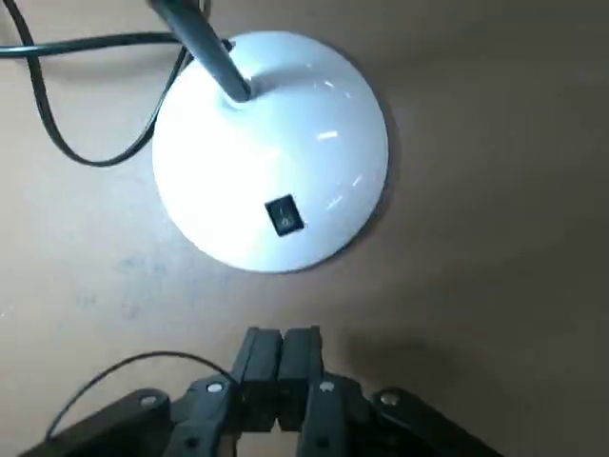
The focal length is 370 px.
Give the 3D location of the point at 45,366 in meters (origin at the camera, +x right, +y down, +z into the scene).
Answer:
(-0.176, 0.090, 0.245)

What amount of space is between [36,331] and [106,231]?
0.085 m

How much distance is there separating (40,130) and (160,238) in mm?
102

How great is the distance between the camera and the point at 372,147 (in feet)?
0.674

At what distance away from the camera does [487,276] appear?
220mm

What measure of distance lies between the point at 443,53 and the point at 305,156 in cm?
10.1

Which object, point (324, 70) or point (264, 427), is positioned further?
point (324, 70)

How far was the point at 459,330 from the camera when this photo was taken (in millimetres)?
224

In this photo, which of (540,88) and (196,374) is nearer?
(540,88)

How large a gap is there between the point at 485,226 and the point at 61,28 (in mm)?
284

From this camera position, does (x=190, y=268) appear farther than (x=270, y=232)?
Yes

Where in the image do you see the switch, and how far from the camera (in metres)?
[284,215], 0.199 metres

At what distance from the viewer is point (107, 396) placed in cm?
24.4

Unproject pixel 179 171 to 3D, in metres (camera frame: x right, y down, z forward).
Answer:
(-0.075, -0.036, 0.216)

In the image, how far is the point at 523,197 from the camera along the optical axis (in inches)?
8.44

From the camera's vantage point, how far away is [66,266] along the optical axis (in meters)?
0.237

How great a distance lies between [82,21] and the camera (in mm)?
223

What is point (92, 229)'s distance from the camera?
0.234m
